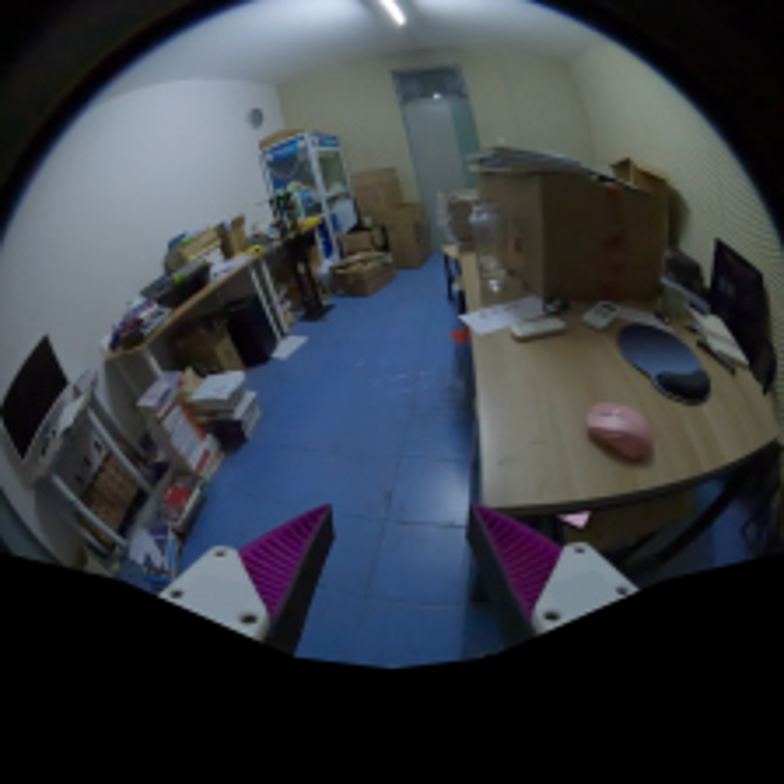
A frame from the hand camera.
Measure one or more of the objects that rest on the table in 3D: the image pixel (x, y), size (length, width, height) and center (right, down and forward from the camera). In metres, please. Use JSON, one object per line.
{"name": "pink computer mouse", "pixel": [617, 428], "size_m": [0.105, 0.064, 0.033], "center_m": [0.297, 0.053, 0.311]}

